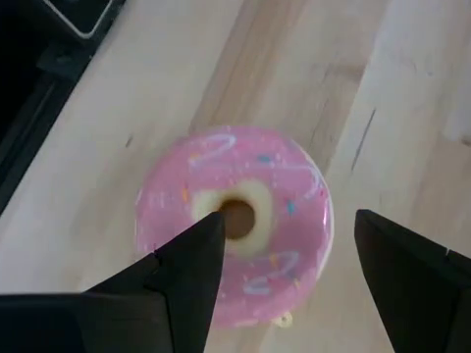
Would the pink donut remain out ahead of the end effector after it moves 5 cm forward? nope
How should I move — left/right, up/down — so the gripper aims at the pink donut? Shift it 2.2 cm to the left and 1.6 cm up.
